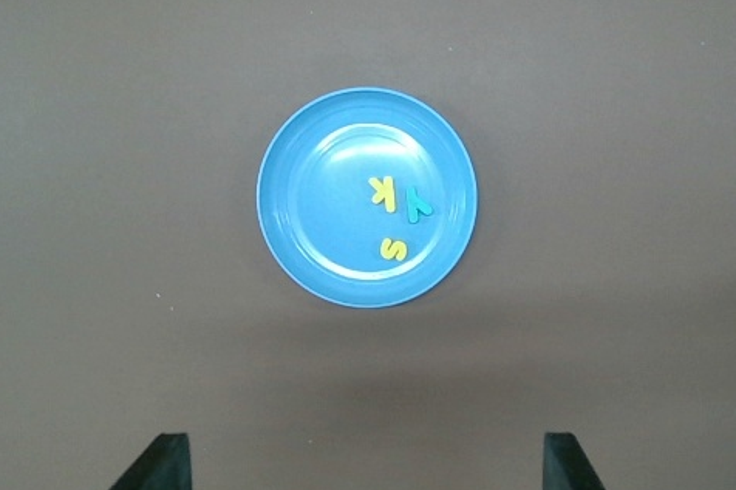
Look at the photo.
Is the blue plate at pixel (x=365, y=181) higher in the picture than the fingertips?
yes
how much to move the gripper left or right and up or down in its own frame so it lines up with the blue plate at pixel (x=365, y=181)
2.8 cm to the left; 6.3 cm up
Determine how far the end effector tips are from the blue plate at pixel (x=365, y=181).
about 39.9 cm
